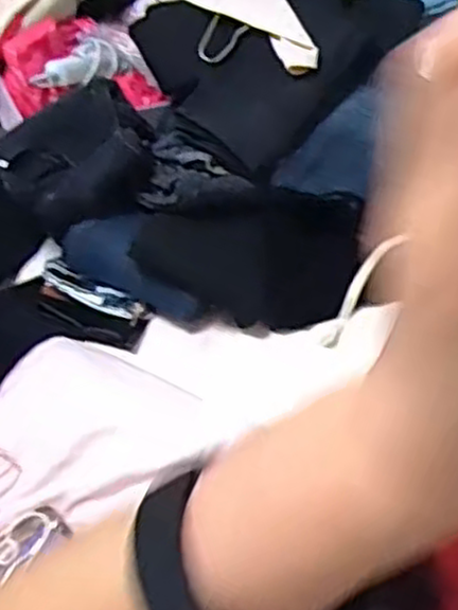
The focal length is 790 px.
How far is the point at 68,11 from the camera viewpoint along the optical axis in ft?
4.438

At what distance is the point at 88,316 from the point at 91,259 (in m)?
0.082

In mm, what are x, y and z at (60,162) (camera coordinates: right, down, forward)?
(-243, -207, 1145)

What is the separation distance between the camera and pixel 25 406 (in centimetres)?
106.1

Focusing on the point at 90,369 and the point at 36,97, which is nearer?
the point at 90,369

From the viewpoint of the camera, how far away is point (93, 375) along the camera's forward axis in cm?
110.7

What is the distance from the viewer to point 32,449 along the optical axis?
1.066m

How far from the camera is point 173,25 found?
47.95 inches

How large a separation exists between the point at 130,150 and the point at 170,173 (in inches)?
2.65

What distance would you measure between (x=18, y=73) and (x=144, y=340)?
47.5 cm

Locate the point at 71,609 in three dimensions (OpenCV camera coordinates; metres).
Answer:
(-0.047, 0.091, 0.254)

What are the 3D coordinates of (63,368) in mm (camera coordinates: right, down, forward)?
(-220, 82, 1087)

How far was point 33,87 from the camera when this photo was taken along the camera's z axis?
49.15 inches

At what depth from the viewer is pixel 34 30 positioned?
4.244 ft

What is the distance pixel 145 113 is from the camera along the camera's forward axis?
1270mm

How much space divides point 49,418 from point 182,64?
1.858ft

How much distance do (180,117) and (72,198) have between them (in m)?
0.194

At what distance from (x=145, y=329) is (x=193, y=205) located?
0.625ft

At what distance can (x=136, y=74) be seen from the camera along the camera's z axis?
1341mm
